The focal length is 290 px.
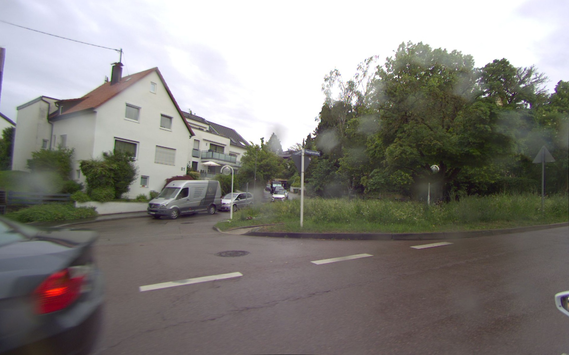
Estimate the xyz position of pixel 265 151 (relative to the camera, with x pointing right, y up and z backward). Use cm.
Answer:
(-288, 374, -4075)

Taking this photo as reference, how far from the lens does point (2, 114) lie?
40949 millimetres

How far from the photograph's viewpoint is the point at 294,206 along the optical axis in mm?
15695

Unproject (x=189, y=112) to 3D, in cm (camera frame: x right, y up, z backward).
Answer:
(-1564, 1042, -4716)

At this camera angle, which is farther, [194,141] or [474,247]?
[194,141]

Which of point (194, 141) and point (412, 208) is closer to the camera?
point (412, 208)

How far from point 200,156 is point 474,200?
3334 cm

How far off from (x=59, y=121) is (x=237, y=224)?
848 inches

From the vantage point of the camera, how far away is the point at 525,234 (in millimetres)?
8834

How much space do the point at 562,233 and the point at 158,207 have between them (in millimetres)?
19818

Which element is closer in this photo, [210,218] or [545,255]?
[545,255]

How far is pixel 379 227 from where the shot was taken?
8600mm

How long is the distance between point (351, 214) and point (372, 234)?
1719mm

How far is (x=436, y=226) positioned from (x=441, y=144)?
3392 millimetres

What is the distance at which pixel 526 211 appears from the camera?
12.1 meters

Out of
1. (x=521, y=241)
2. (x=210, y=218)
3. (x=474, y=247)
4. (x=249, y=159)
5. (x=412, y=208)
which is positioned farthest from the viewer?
(x=249, y=159)

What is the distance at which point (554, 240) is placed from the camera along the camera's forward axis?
7.91 m

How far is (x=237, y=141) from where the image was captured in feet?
171

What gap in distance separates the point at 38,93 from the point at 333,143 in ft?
85.4

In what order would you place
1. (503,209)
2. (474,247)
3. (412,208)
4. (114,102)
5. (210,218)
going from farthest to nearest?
(114,102), (210,218), (503,209), (412,208), (474,247)

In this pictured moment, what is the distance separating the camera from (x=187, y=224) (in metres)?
15.2

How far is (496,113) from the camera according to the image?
33.1ft

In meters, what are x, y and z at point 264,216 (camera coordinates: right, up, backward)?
(-1.10, -1.76, -14.40)
